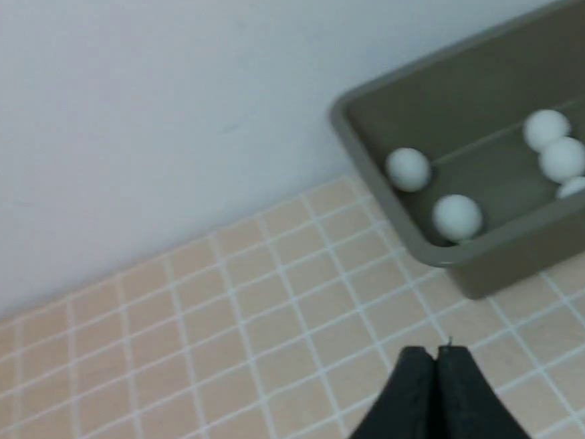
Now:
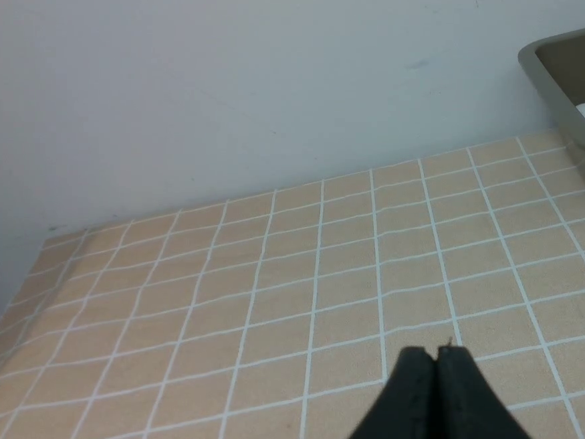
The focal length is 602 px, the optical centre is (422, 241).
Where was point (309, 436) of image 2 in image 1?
out of view
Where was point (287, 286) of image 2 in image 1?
[168, 401]
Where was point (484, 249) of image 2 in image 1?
[348, 326]
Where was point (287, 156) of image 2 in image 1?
[123, 238]
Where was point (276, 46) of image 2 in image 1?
[83, 145]
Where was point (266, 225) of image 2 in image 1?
[123, 324]
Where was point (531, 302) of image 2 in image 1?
hidden
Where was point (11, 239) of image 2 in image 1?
out of view
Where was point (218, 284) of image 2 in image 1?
[94, 410]
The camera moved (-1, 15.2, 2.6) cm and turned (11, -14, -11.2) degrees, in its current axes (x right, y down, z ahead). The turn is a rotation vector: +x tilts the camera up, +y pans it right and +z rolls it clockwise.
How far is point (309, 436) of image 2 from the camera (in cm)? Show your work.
Same point in image 1: out of view, so can't triangulate
Estimated depth ≈ 32.8 cm
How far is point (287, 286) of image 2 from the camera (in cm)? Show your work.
Same point in image 1: (168, 401)
Lens distortion: small
Without the rotation = (168, 401) rotated by (-11, 14, 11.2) degrees = (281, 476)
Disparity in y = 476 - 286 = 190 px
Pixels from centre = 476 - 241 = 235 px
Depth = (focal length × move down - pixels from centre × move ahead) / disparity = (602 × 15.2 - 235 × 2.6) / 190 = (9150.4 - 611) / 190 = 8539.4 / 190 = 44.9 cm
